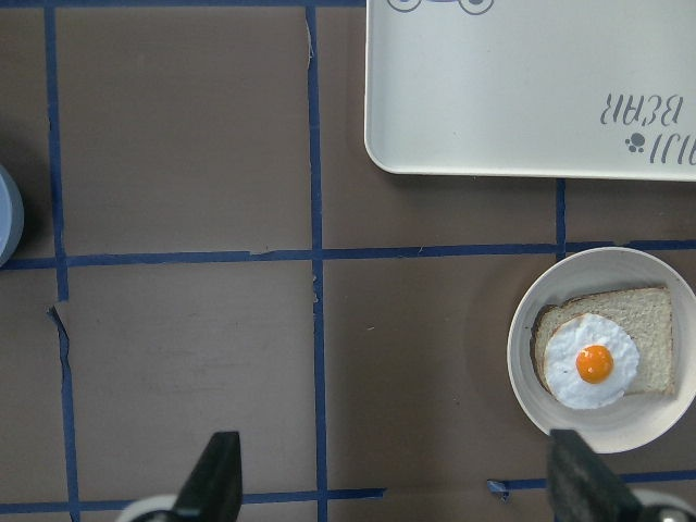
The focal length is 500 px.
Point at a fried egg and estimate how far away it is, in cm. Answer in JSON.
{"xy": [591, 358], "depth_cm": 47.1}
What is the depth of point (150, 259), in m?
0.48
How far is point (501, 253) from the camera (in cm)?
49.3
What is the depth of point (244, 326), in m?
0.48
